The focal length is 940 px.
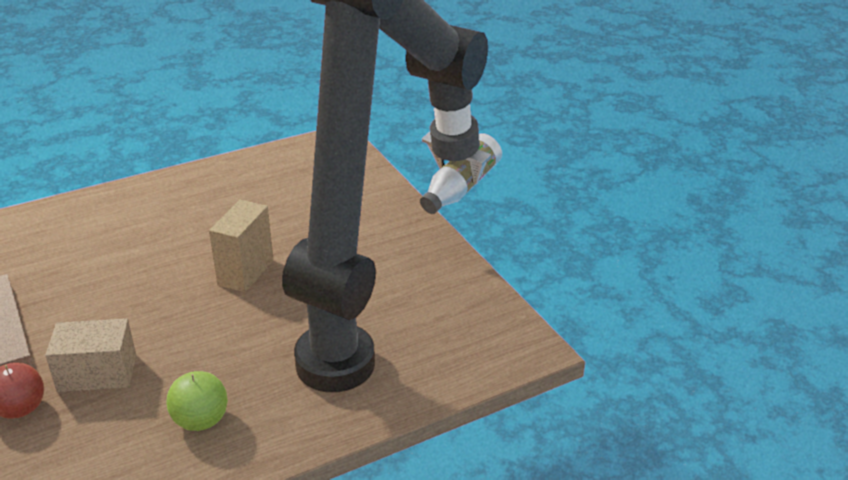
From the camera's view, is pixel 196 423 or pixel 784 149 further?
pixel 784 149

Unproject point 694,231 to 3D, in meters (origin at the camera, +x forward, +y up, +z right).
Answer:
(2.548, 0.023, 0.734)

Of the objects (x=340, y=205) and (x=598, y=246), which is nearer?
(x=340, y=205)

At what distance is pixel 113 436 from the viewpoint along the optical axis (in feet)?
3.532

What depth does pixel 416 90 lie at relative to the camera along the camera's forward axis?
10.563 feet

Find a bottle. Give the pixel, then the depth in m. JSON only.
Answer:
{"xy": [457, 178], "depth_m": 1.316}

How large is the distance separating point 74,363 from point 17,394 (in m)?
0.072

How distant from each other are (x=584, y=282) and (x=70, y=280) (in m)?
1.385

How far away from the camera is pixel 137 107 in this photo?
3.108 meters

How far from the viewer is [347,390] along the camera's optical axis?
1.133m

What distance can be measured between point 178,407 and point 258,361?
0.493 ft

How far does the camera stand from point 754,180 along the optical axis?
2.761 meters

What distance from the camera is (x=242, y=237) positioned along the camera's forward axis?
1.246m

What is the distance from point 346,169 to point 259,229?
32.0 centimetres

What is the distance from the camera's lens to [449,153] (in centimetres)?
127.8

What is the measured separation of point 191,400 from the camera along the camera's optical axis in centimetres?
104.7

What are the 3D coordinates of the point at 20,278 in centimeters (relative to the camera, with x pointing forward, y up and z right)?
(131.3, -5.4, -56.4)

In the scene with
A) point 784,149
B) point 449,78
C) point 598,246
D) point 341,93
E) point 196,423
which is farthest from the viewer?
point 784,149
